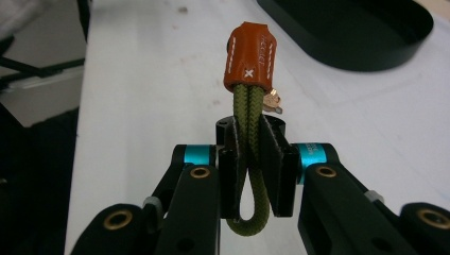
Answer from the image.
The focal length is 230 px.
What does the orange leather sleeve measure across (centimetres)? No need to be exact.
2 centimetres
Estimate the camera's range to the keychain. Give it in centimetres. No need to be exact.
9 centimetres
